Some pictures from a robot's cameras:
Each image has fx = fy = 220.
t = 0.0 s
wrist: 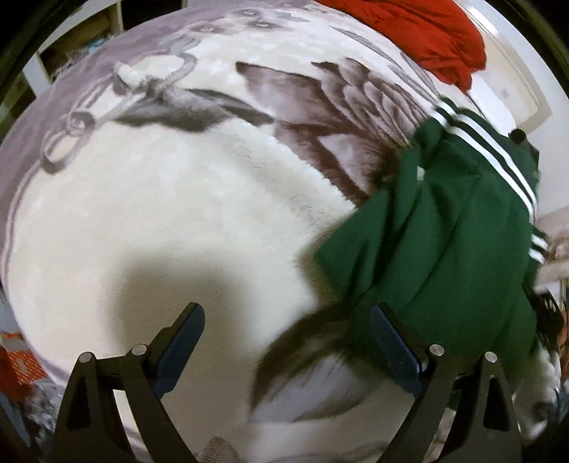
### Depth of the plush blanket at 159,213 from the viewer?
The plush blanket at 159,213 sits about 6.6 inches away.

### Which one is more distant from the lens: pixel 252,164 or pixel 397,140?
It's pixel 397,140.

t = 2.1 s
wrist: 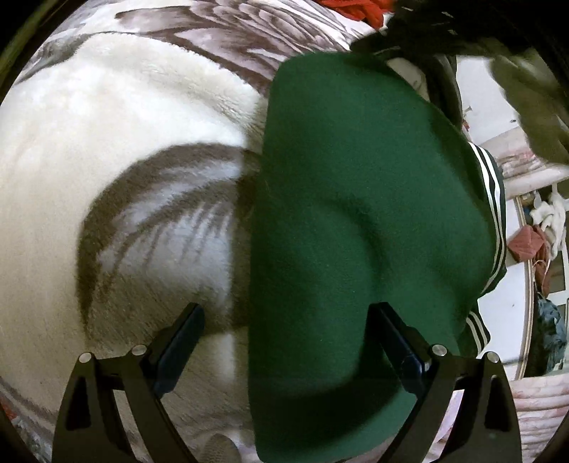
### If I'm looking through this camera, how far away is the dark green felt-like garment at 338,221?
Roughly 4.5 inches.

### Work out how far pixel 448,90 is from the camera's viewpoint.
About 9.1 inches from the camera.

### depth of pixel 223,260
Close to 5.2 inches.

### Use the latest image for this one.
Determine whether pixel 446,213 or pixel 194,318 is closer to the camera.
Pixel 194,318 is closer to the camera.

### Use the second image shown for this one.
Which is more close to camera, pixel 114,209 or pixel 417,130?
Closer: pixel 114,209

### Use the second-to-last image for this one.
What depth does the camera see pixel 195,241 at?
It's 6.7 inches away.

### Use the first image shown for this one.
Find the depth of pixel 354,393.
The camera is 7.2 inches from pixel 354,393.

